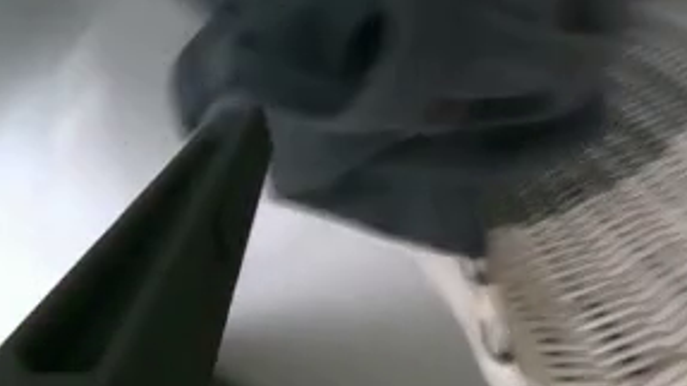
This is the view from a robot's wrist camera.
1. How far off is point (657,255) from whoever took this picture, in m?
0.381 m.
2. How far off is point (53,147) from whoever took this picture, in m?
0.658 m.
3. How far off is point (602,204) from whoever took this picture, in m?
0.427 m.
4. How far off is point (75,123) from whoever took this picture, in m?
0.656 m.
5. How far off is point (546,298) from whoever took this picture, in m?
0.388 m.
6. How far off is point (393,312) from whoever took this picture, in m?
0.822 m.
